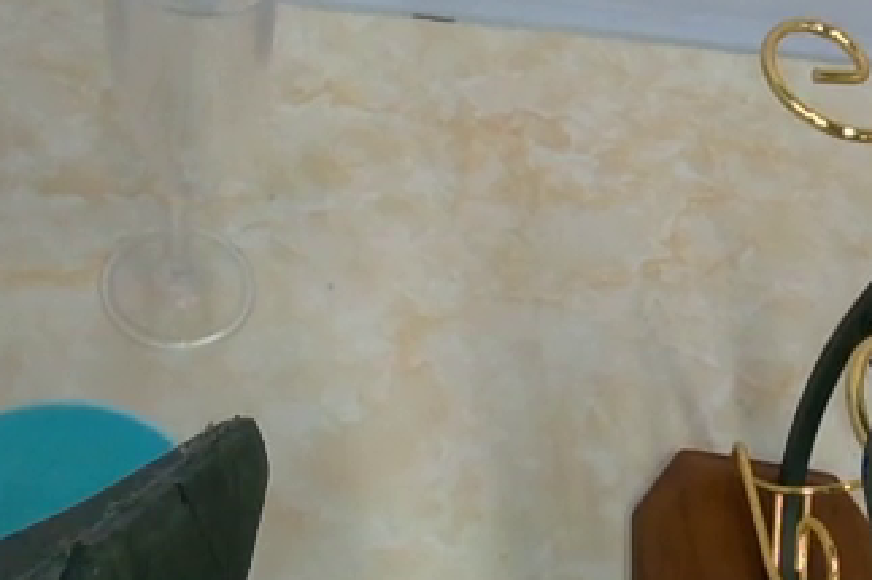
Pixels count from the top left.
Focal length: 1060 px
Is the teal round beyond where the jaws end up after a 4 cm advance along their pointing direction?
Yes.
For the next grasp on the teal round, shift left or shift right?
Should be left.
